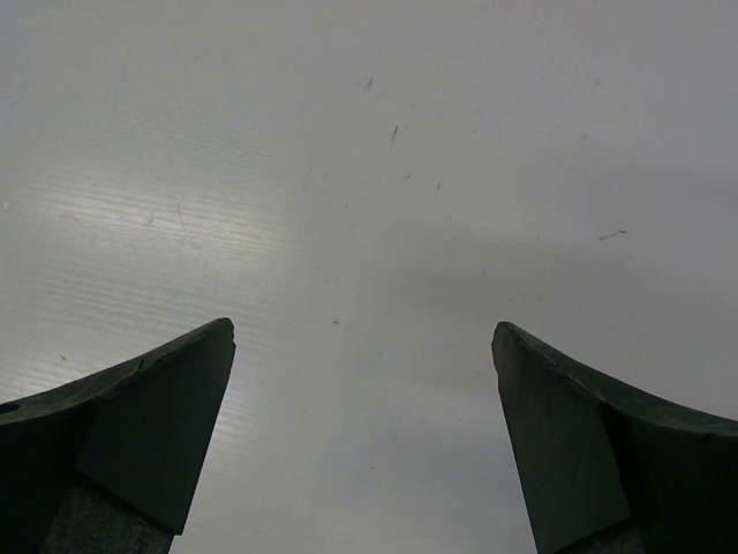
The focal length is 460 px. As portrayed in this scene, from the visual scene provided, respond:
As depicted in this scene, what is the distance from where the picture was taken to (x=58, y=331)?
10.58 inches

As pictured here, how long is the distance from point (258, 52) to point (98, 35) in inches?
4.05

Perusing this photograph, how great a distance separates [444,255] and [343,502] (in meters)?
0.158

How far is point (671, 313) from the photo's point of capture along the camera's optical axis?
0.278m

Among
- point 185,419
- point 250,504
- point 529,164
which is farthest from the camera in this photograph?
point 529,164

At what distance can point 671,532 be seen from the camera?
0.063 metres

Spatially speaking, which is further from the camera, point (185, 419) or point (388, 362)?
point (388, 362)

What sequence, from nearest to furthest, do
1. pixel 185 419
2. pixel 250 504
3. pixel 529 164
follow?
pixel 185 419
pixel 250 504
pixel 529 164

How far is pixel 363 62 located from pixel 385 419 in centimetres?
22.2

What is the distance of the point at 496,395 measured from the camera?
0.889 feet

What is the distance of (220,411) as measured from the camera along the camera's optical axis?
0.267 meters

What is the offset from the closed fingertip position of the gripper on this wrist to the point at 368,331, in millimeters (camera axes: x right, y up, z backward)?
(-1, -16, -124)

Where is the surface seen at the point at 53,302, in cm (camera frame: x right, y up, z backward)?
(-19.5, -1.7, -27.0)

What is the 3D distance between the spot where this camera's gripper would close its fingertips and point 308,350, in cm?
13.0

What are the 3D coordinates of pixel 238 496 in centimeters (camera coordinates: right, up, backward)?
(-8.2, -13.0, -26.3)

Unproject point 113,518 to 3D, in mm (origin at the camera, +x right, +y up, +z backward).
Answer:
(-50, -46, -84)

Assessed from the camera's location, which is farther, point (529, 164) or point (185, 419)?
point (529, 164)

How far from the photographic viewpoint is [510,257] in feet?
0.914

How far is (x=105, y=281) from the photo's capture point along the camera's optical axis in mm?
272

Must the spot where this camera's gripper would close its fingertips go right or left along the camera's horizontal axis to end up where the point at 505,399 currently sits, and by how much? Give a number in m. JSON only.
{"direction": "right", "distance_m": 0.043}

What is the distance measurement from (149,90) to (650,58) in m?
0.323

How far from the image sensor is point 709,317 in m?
0.278

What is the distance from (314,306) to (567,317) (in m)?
0.154

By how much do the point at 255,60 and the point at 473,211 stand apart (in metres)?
0.168

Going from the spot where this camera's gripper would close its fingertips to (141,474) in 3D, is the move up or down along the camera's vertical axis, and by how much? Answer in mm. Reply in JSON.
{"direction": "down", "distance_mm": 23}

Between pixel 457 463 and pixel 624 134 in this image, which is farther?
pixel 624 134

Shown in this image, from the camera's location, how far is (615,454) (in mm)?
72
